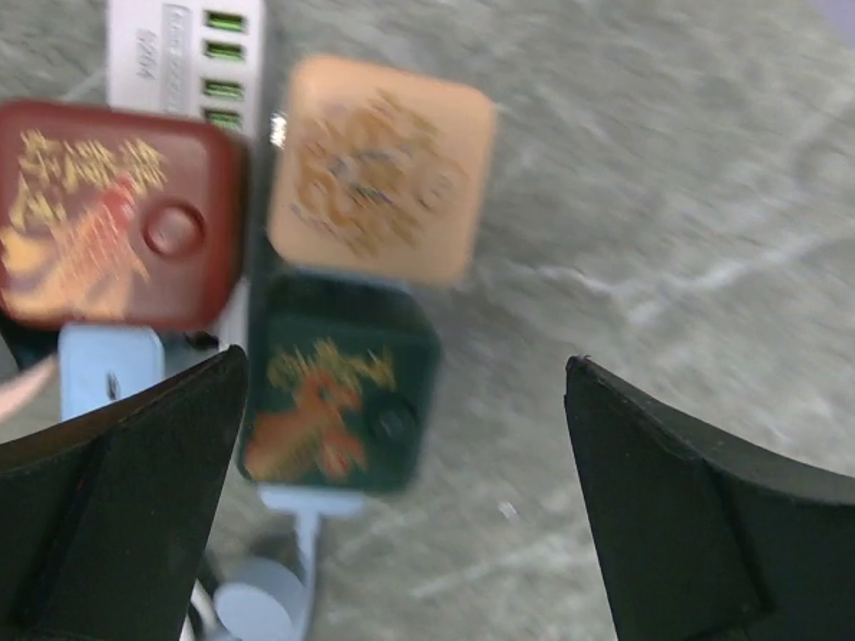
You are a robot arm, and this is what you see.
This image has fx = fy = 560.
If my eyes are on the tan plug seen at (379, 168) and I'm where the camera is, should I glance left or right to spot the light blue socket strip seen at (106, 369)?
Left
Suppose the robot wants the white strip seen at (185, 32) to leave its view as fast as possible. Should it rotate the camera right or left?
Right
If the wrist camera were remounted upside down, on which side of the white strip seen at (185, 32) would the gripper show up in its photos, right or left?
Left
Quick one: tapping the red-brown plug seen at (106, 218) to move it farther from the tan plug seen at (379, 168). right or left side, as seen in the image?
Right
From the camera's view, is the claim 'the dark green plug seen at (343, 397) is not right of the red-brown plug seen at (106, 218)' mistaken?
Yes
Cutting away the image from the top down, is the white strip seen at (185, 32) gone before the dark green plug seen at (343, 397)?
Yes
